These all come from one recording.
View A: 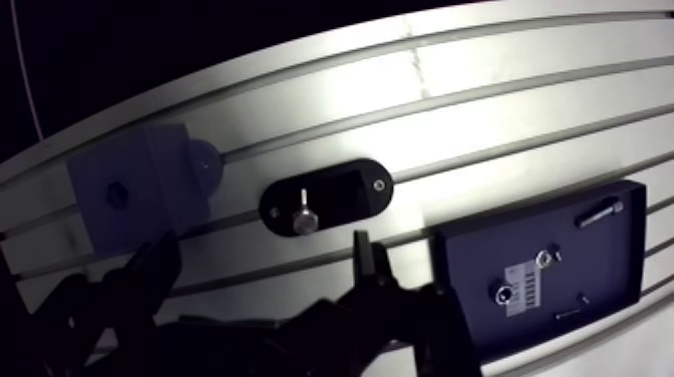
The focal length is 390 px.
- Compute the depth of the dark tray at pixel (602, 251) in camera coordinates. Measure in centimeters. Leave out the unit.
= 30.4
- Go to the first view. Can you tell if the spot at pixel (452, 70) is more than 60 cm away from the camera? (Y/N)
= N.
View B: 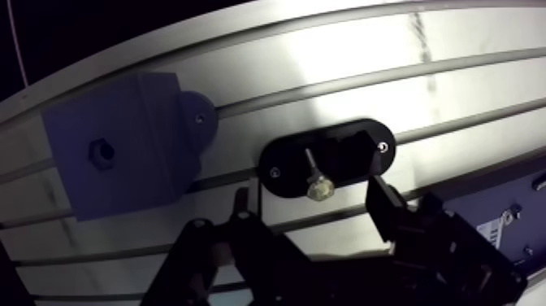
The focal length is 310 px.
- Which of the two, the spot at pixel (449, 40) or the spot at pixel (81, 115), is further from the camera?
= spot at pixel (449, 40)
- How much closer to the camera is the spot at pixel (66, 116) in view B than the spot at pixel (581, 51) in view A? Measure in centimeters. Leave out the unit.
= 11.4
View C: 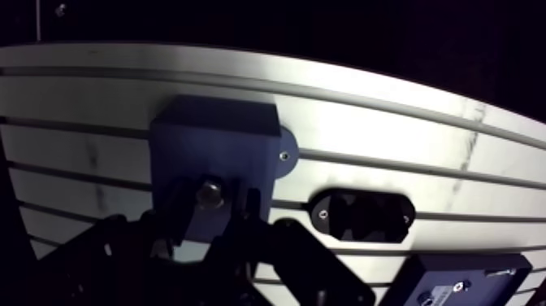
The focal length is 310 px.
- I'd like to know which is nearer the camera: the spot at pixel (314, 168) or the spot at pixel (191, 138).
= spot at pixel (191, 138)
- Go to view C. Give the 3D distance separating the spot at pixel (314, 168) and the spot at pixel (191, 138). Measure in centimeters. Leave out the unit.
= 12.0
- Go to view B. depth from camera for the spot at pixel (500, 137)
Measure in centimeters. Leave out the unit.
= 22.2
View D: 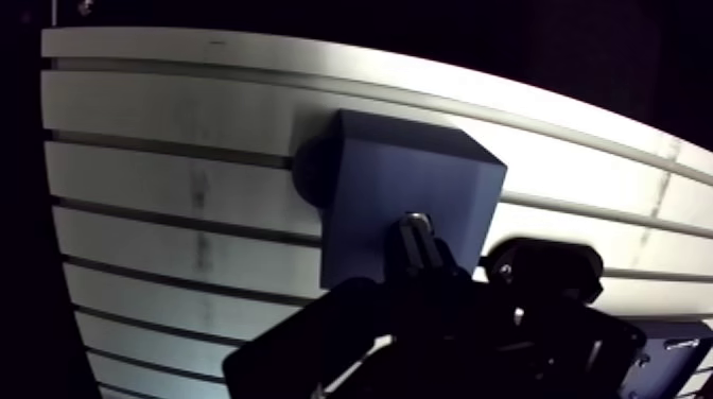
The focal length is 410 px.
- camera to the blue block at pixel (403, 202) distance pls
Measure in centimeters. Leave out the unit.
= 17.7
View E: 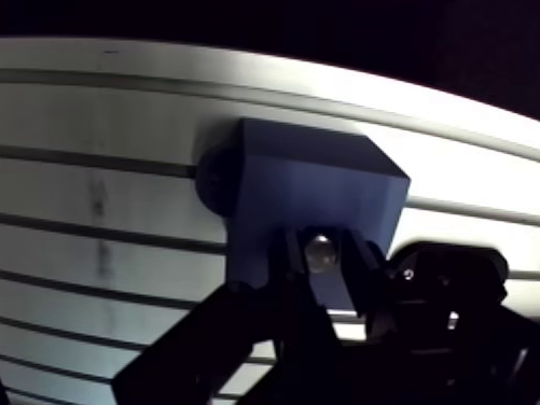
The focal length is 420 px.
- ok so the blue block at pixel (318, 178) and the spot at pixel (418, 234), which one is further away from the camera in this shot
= spot at pixel (418, 234)
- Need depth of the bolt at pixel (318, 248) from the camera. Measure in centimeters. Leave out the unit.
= 17.7
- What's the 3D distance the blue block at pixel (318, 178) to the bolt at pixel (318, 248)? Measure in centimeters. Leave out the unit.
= 3.0
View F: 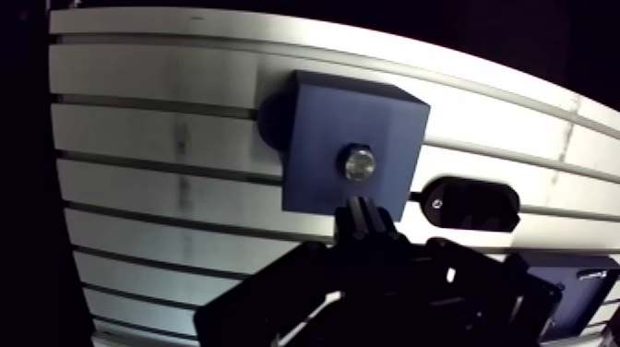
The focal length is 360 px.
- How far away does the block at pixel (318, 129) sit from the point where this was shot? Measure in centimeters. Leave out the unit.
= 18.9
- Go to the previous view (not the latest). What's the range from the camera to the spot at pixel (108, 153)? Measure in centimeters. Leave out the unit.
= 23.3
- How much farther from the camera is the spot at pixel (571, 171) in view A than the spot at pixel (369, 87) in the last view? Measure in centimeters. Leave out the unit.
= 8.6
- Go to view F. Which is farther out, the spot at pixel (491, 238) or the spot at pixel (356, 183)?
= spot at pixel (491, 238)
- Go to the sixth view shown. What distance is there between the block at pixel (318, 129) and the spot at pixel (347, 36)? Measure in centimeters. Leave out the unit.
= 8.9
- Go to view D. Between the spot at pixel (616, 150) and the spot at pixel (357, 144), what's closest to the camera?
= spot at pixel (357, 144)
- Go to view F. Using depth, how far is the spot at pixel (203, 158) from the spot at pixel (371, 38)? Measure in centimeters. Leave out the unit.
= 15.4
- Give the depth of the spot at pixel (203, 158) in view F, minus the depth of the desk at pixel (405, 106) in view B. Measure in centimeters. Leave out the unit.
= 4.8
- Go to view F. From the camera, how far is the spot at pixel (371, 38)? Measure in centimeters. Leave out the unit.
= 23.4
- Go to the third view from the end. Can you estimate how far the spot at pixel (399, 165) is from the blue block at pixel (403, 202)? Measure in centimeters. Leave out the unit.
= 1.7
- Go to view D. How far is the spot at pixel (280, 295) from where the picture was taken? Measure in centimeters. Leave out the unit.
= 28.5
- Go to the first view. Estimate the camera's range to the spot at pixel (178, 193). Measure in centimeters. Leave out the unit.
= 24.8
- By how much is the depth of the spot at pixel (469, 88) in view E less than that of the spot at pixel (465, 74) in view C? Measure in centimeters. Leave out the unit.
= 75.6
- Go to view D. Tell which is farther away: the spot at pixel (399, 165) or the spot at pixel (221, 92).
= spot at pixel (221, 92)
